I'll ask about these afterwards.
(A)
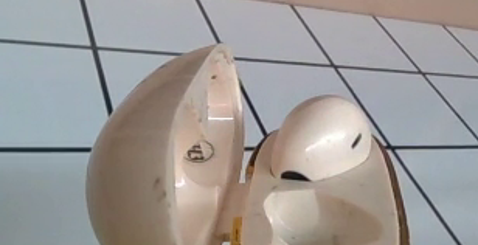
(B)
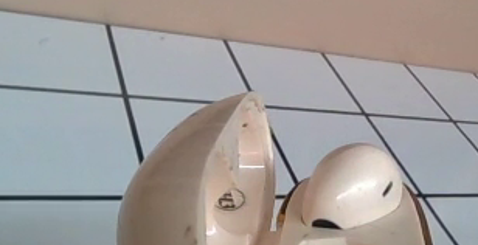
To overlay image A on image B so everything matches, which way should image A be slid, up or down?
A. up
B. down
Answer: B. down
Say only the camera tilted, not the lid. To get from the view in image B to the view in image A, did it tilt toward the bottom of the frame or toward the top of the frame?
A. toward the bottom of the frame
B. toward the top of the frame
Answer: A. toward the bottom of the frame
